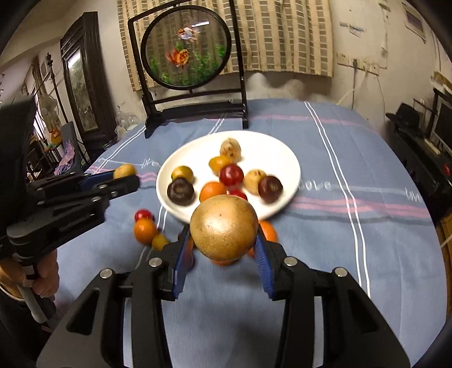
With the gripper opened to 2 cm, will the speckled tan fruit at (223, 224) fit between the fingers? Nope
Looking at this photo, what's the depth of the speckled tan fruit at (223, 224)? Approx. 9.7 cm
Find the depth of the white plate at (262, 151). Approx. 35.5 cm
